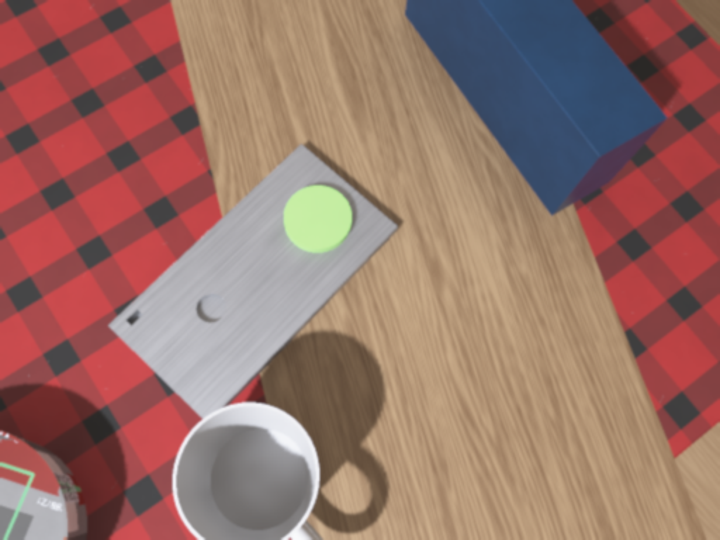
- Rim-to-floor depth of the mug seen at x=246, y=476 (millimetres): 73
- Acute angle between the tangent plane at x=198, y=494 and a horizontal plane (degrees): 83
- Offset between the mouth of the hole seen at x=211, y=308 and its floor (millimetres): 5
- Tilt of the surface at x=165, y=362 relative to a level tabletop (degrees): 0
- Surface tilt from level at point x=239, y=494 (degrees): 0
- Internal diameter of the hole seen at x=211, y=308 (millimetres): 20
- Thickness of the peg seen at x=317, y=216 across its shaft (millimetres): 48
